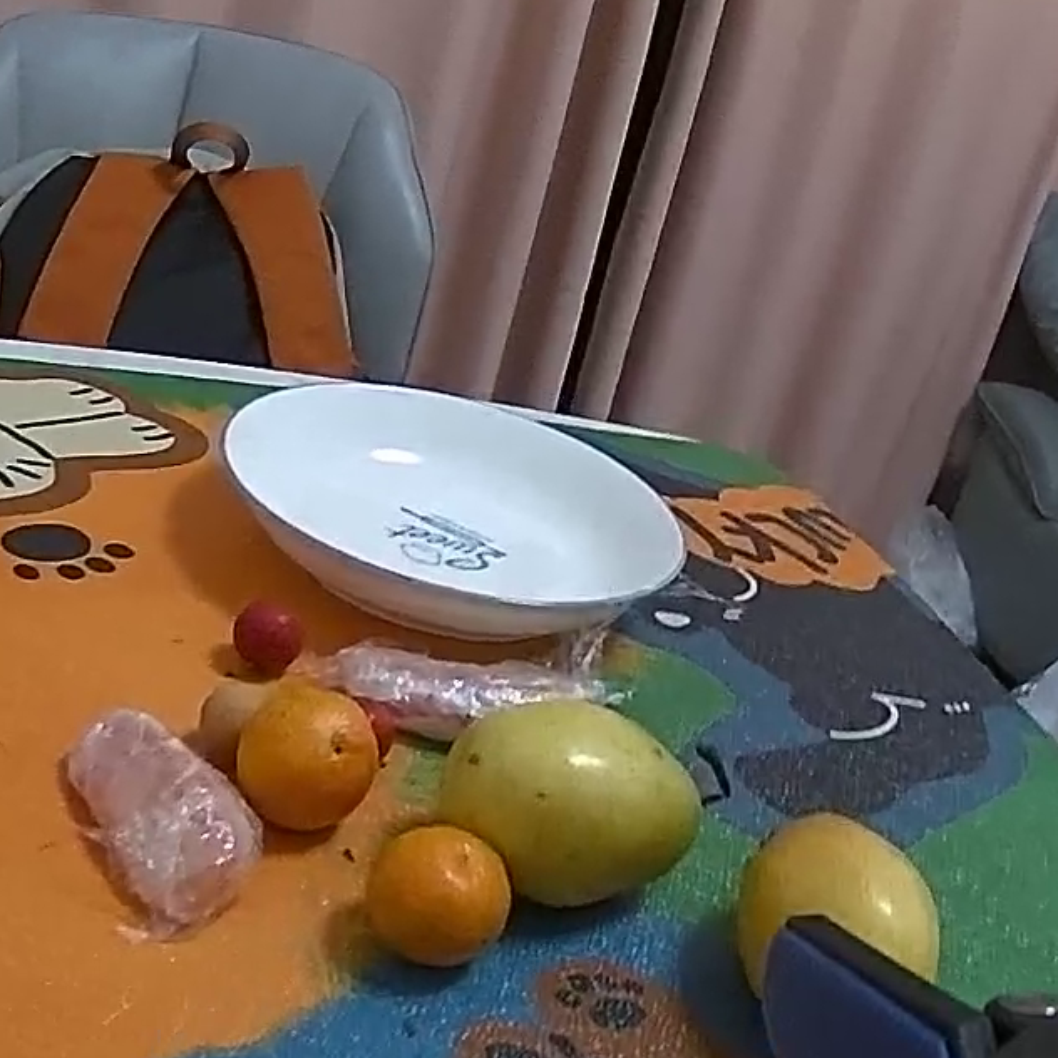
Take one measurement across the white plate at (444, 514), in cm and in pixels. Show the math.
Actual span ≈ 19.8 cm
Opposite edges: (223, 459), (676, 572)
Span in the image = √((676 - 223)² + (572 - 459)²) = 467 px
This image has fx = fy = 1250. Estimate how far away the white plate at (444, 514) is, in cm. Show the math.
Depth = focal length · actual span / span in the image = 1250 · 19.8 / 467 = 53.0 cm
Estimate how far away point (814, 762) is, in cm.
48.4
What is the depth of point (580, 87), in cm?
169.3
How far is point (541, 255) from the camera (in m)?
1.820
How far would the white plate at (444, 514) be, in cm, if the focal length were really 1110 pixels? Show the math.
Depth = focal length · actual span / span in the image = 1110 · 19.8 / 467 = 47.1 cm
